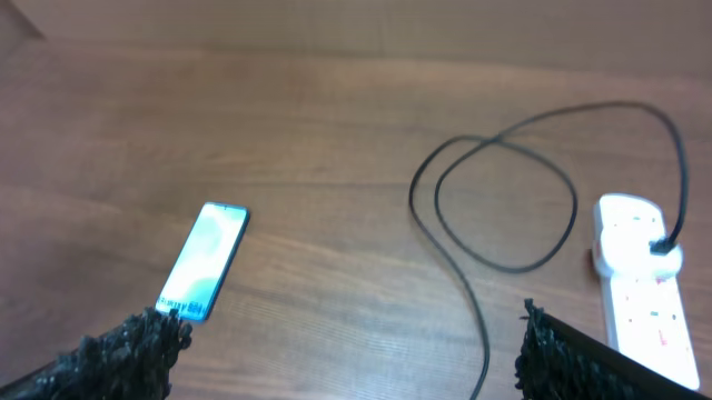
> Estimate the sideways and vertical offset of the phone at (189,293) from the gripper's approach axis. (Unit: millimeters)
left by 210 mm and down by 230 mm
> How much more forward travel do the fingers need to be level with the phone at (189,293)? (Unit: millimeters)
roughly 292 mm
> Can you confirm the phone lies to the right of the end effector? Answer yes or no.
no
